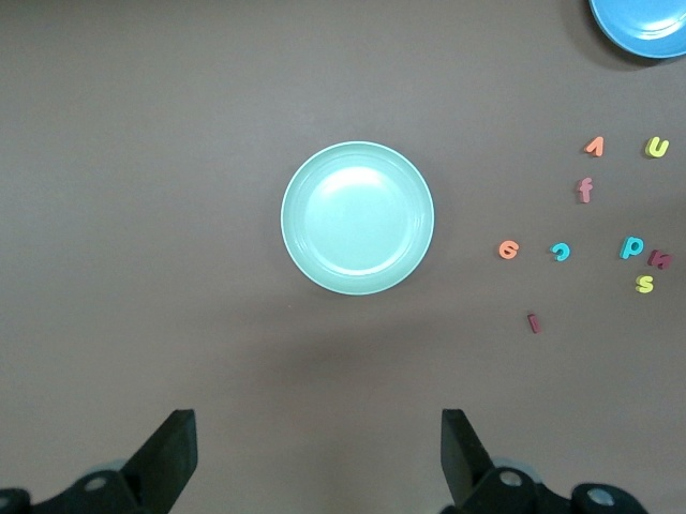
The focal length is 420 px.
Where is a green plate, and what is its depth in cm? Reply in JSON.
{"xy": [358, 206], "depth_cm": 55.2}
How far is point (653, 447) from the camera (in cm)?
62.1
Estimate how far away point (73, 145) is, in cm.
53.8
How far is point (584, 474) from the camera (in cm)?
62.6
